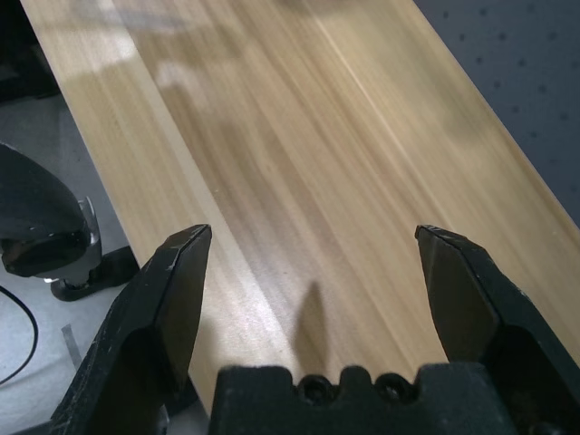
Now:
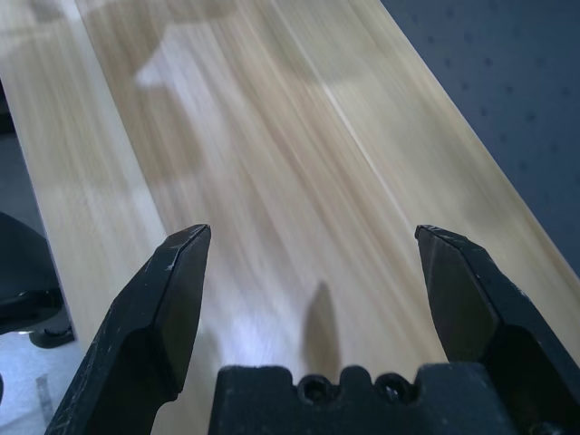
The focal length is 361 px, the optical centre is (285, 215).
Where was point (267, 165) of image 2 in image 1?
[270, 90]
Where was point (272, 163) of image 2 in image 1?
[274, 88]
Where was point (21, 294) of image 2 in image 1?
[51, 234]
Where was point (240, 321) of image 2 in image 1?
[254, 215]
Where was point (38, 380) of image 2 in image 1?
[63, 329]
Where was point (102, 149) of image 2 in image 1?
[127, 78]
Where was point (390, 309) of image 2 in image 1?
[378, 206]
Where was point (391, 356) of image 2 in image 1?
[380, 242]
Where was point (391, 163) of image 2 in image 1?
[378, 87]
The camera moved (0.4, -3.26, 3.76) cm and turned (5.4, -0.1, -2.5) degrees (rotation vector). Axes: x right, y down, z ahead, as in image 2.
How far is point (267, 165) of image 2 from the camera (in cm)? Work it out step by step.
Same point in image 1: (270, 90)
Lens distortion: small
With the camera's turn undone = (270, 90) rotated by (-5.4, 0.1, 2.5) degrees = (276, 127)
Parallax in y = 127 - 165 = -38 px
Pixels from centre = 127 - 215 = -88 px
Depth = (focal length * move down - pixels from centre * move ahead) / parallax = (361 * (-3.26) - (-88) * 3.76) / (-38) = (-1176.86 - (-330.88)) / (-38) = -845.98 / (-38) = 22.3 cm
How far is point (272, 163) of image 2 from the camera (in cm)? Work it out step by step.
Same point in image 1: (274, 88)
Lens distortion: small
With the camera's turn undone = (274, 88) rotated by (-5.4, 0.1, 2.5) degrees = (280, 125)
Parallax in y = 125 - 163 = -38 px
Pixels from centre = 125 - 215 = -90 px
Depth = (focal length * move down - pixels from centre * move ahead) / parallax = (361 * (-3.26) - (-90) * 3.76) / (-38) = (-1176.86 - (-338.4)) / (-38) = -838.46 / (-38) = 22.1 cm
